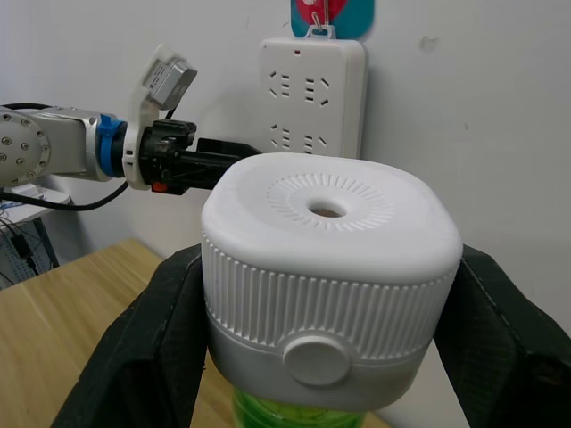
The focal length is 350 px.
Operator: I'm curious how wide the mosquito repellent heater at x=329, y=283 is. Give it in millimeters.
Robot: 50
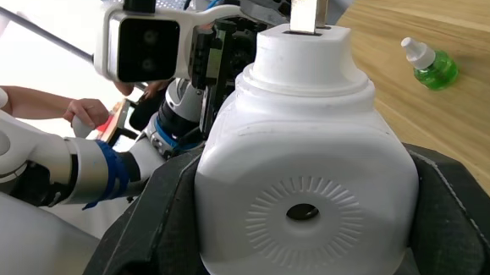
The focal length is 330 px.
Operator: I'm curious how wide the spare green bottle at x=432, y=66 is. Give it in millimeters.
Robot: 38
